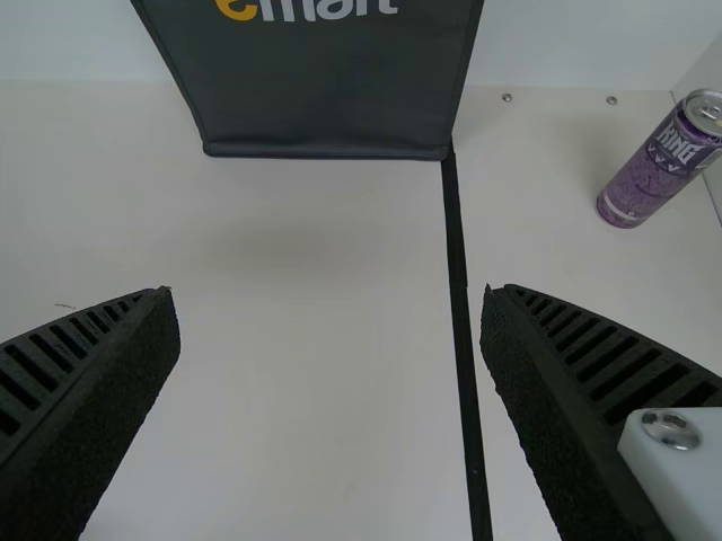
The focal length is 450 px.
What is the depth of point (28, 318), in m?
0.446
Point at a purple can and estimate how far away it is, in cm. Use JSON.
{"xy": [660, 161], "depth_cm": 40.8}
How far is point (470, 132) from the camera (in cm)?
56.1
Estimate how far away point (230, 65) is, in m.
0.429
